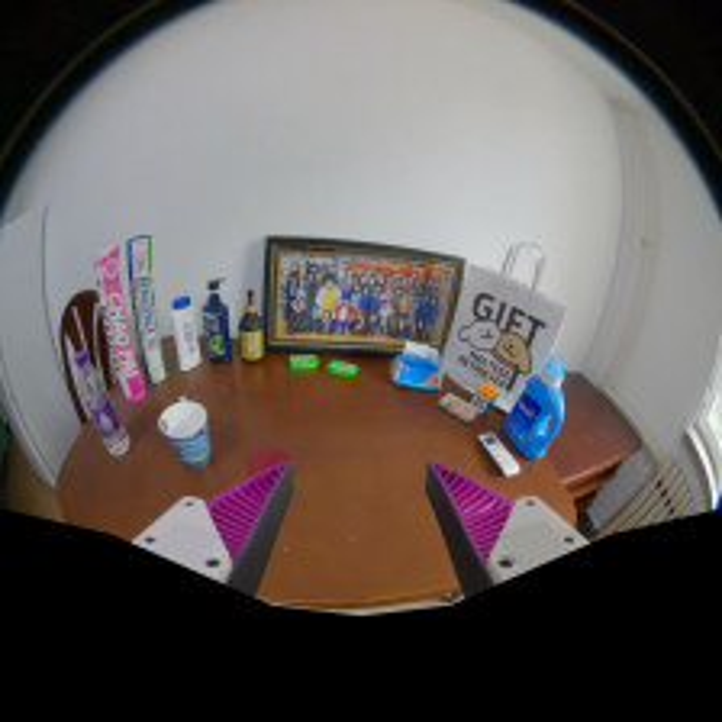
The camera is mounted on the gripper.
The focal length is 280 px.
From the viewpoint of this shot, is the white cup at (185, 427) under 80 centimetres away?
yes
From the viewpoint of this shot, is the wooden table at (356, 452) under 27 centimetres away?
no
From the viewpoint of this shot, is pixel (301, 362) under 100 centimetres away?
yes
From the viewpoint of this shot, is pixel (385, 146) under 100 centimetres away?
yes
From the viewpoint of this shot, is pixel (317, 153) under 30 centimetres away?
no
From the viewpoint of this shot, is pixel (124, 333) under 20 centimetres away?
no
